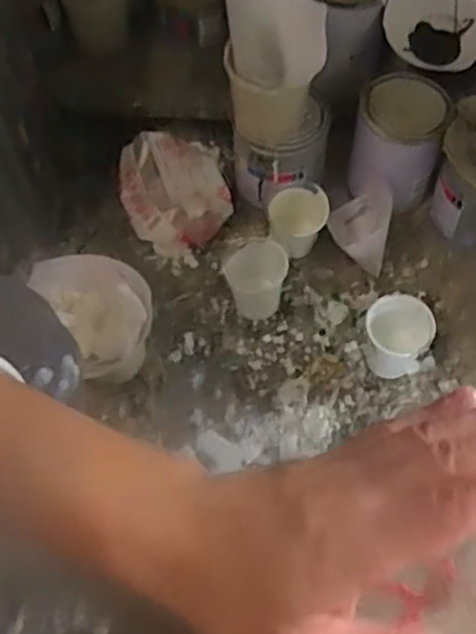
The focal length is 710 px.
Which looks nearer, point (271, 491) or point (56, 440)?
point (271, 491)

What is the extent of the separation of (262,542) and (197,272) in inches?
23.21

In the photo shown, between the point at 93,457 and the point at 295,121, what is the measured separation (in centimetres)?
47.9

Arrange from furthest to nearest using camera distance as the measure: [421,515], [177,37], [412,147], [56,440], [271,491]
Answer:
[177,37] → [412,147] → [56,440] → [271,491] → [421,515]

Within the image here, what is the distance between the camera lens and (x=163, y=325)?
81.0 centimetres

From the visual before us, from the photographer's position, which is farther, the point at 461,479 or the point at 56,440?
the point at 56,440

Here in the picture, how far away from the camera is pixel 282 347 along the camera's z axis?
2.579 ft

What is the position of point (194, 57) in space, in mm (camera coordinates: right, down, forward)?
(-57, -345, 932)

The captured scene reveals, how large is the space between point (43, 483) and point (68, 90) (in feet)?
2.17

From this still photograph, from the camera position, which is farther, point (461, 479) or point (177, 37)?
point (177, 37)

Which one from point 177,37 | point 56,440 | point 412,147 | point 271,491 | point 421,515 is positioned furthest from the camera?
point 177,37

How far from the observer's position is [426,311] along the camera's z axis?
0.73 metres

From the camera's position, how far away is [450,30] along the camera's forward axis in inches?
31.68

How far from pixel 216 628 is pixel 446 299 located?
61.6 cm

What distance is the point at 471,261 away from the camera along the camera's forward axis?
0.82 metres

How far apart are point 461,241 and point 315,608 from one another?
2.099 ft

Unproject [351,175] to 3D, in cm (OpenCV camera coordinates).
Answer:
(13.6, -17.0, 83.8)

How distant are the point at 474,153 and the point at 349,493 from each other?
21.31 inches

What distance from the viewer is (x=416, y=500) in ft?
0.84

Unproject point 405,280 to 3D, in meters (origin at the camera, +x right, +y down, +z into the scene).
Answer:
(0.197, -0.043, 0.822)

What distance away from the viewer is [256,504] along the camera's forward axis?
28.0 cm

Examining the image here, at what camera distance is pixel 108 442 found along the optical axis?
32.6cm

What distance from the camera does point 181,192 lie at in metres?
0.86
